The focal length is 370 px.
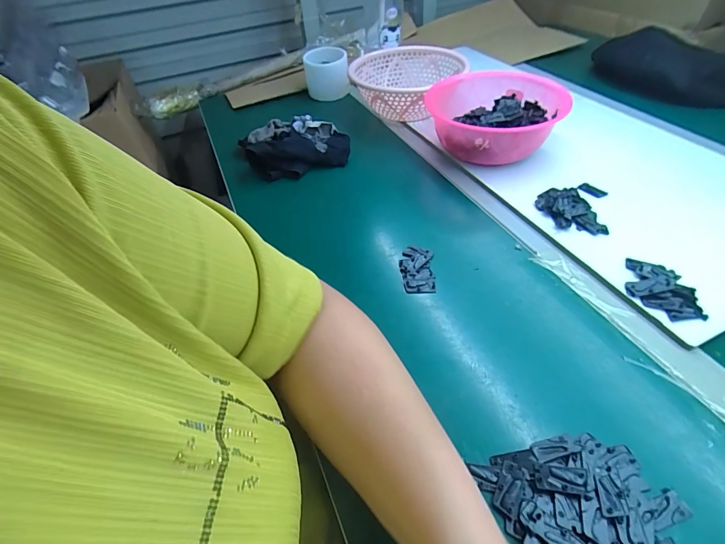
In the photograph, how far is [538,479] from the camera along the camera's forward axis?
0.879 feet

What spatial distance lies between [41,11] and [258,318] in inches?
39.94

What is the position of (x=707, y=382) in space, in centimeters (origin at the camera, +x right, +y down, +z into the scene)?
(28.7, 9.2, 30.7)

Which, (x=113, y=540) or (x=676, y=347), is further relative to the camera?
(x=676, y=347)

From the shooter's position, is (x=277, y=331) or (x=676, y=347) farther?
(x=676, y=347)

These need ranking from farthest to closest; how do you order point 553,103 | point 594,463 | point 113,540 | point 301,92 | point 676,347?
point 301,92 → point 553,103 → point 676,347 → point 594,463 → point 113,540

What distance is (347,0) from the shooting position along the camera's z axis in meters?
0.95

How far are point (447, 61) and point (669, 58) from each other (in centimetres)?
35.3

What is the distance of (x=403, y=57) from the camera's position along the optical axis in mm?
686

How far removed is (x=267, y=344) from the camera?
24.1 cm

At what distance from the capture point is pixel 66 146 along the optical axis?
159mm

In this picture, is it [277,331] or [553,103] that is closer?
[277,331]

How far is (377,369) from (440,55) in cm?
62.2

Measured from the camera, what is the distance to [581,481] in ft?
0.86

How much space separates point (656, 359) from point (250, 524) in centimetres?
35.1

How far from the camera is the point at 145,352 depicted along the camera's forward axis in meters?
0.16

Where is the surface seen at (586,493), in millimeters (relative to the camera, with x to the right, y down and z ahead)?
(156, 154, 257)

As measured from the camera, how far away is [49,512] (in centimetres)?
12.4

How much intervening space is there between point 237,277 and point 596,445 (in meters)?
0.29

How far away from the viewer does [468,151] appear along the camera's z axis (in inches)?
19.75

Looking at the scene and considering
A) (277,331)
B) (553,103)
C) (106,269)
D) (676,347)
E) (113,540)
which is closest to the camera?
(113,540)

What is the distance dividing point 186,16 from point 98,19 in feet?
0.63

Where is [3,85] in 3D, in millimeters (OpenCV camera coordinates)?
(-147, -76, 151)
